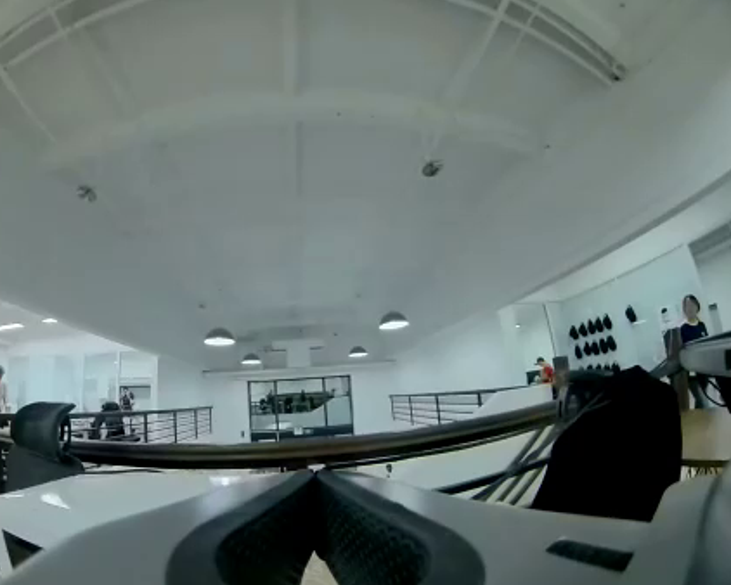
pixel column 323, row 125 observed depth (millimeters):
2345
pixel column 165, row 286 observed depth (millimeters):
3524
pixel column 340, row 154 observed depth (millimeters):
2659
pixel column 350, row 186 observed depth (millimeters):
3036
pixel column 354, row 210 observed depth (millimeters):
3370
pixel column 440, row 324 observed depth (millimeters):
5239
